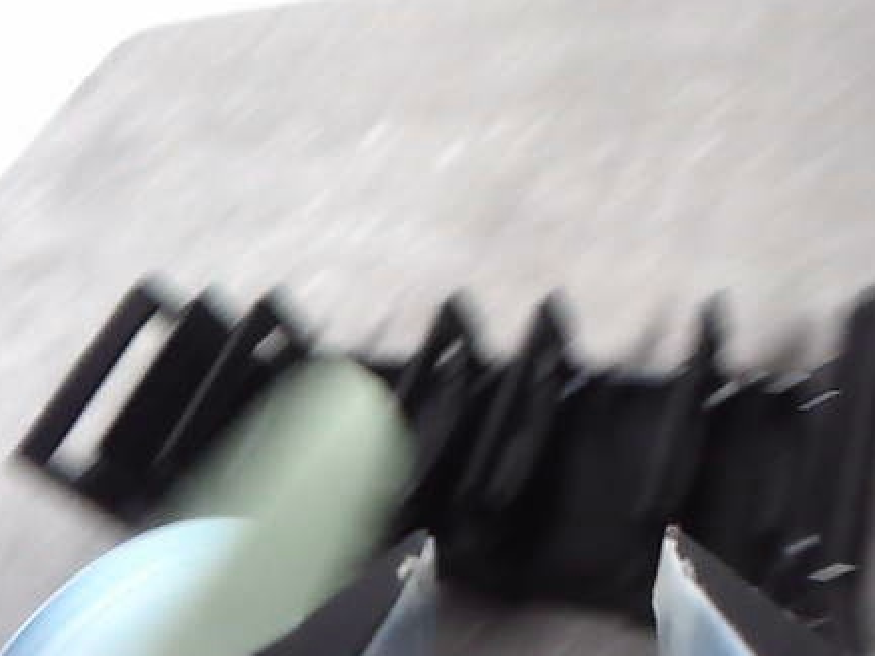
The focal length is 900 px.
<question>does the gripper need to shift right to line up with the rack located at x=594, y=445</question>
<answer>yes</answer>
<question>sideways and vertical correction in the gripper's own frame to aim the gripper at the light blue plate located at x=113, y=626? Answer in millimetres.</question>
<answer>It's 200 millimetres to the left and 186 millimetres down in the gripper's frame.</answer>
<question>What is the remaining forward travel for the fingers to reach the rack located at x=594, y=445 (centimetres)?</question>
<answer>Roughly 26.0 centimetres ahead of the tips.</answer>
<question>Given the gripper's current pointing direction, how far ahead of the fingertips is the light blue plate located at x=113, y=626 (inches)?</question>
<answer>About 9.3 inches along the axis.</answer>
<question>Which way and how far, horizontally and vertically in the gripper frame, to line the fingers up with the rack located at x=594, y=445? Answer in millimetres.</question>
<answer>Aligning the claw with the rack located at x=594, y=445 in the end effector's frame takes 22 millimetres to the right and 106 millimetres down.</answer>
